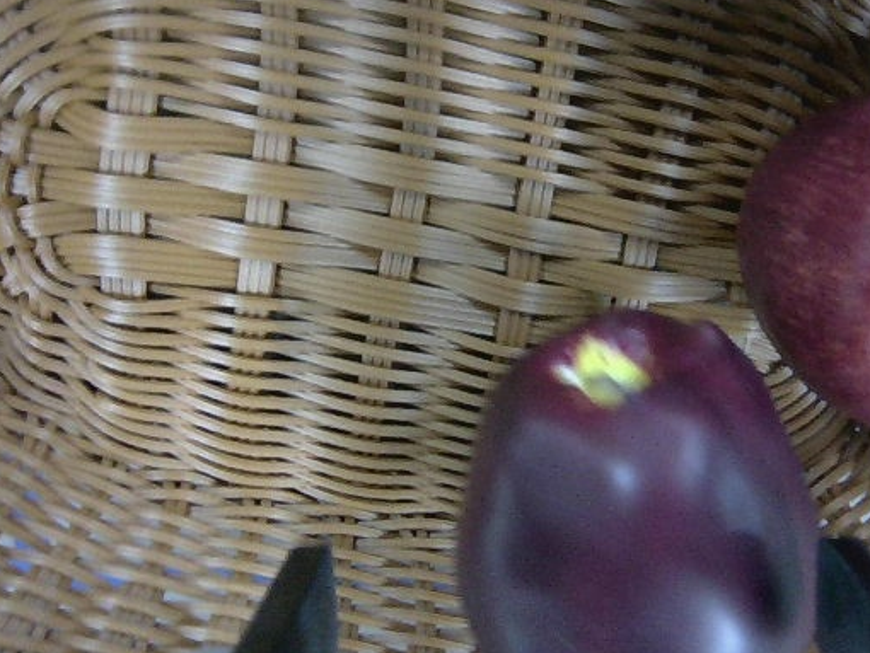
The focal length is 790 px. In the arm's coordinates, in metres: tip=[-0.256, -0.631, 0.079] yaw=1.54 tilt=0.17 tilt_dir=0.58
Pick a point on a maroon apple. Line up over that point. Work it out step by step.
Maroon apple: pixel (638, 524)
Going straight down, the gripper lands at: (571, 560)
Offset right in the image: about 0.012 m
Offset up in the image: about 0.011 m
Image right, in the arm's axes = (cos(yaw), sin(yaw)) = (cos(1.54), sin(1.54)) = (0.031, 1.000)
Image up, in the arm's axes = (-sin(yaw), cos(yaw)) = (-1.000, 0.031)
Move = offset right * image right + offset up * image up = 0.012 * (0.031, 1.000) + 0.011 * (-1.000, 0.031) = (-0.011, 0.012) m
Goal = tip + move = (-0.256, -0.631) + (-0.011, 0.012) = (-0.267, -0.619) m
Distance to move = sqrt((-0.011)^2 + 0.012^2) = 0.016 m
Lined up before the move (within 0.02 m)? 0.016 < 0.02, so yes
